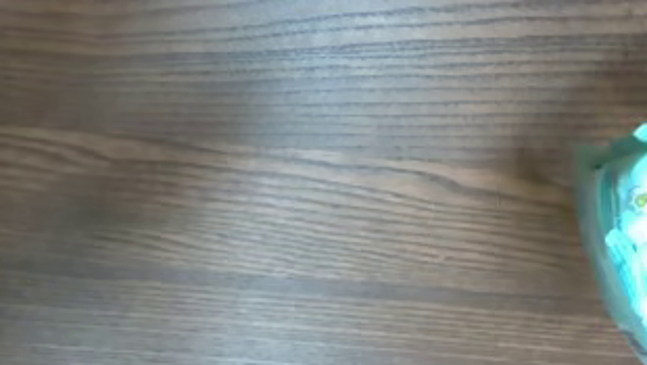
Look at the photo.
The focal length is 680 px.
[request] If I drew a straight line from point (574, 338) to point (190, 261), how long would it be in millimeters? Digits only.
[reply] 239
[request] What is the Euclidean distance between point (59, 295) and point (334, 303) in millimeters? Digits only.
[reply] 153
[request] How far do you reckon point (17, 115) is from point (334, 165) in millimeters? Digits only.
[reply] 171
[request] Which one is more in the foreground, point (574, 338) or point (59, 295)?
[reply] point (59, 295)
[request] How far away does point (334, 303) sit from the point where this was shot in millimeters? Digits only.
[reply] 398
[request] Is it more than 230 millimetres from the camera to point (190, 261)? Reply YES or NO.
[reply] YES
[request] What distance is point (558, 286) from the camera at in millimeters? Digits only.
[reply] 421
